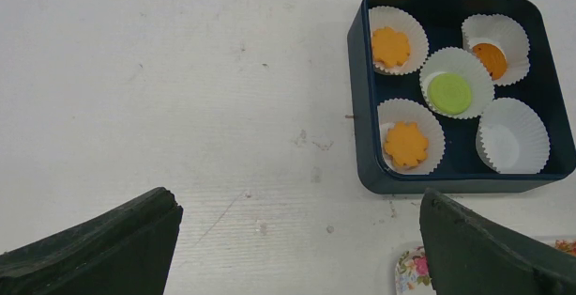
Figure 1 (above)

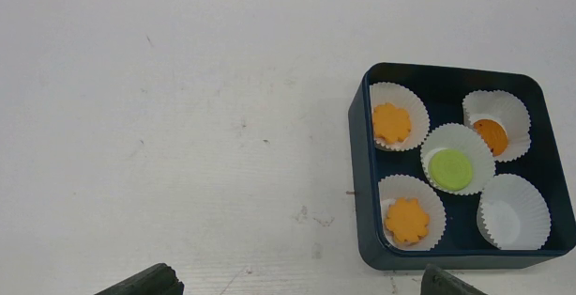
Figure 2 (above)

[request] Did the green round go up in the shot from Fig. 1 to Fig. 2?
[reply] no
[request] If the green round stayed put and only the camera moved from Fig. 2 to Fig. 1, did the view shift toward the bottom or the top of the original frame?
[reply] the bottom
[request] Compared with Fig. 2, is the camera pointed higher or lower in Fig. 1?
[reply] lower
